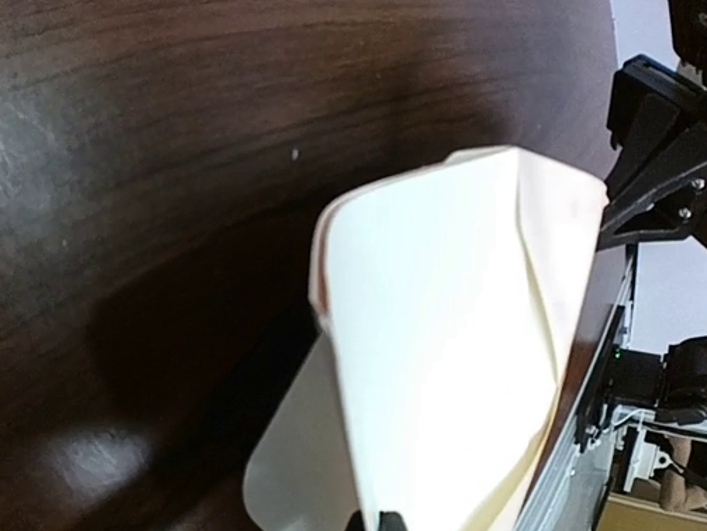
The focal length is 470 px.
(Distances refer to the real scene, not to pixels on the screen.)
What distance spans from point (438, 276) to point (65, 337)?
0.073 metres

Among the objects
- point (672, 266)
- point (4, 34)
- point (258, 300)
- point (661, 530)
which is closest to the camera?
point (4, 34)

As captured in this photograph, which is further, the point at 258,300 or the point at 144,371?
the point at 258,300

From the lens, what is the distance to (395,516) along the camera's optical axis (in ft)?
0.276

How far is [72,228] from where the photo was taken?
7.1 centimetres

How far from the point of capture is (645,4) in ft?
1.381

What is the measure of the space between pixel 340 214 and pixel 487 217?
0.140ft

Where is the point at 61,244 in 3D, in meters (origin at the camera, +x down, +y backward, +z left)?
(-0.004, -0.070, 0.049)

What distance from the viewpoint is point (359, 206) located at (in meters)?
0.084

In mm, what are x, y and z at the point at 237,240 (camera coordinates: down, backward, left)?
(-5, -99, 25)

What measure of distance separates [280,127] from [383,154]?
0.039 m

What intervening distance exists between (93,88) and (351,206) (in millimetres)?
51

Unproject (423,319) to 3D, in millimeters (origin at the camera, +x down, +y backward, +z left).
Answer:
(11, -96, -14)

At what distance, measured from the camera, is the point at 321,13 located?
0.110m

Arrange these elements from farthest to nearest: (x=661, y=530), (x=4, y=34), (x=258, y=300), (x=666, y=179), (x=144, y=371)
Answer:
(x=661, y=530) → (x=666, y=179) → (x=258, y=300) → (x=144, y=371) → (x=4, y=34)

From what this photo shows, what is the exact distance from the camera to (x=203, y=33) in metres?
0.086

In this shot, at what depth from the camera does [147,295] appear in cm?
8.4

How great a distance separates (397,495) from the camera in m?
0.094

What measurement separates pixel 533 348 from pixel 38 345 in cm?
12.4

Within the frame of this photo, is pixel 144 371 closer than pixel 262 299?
Yes

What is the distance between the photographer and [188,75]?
85mm

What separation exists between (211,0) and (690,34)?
17.2 cm

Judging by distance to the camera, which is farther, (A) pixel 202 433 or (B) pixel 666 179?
(B) pixel 666 179
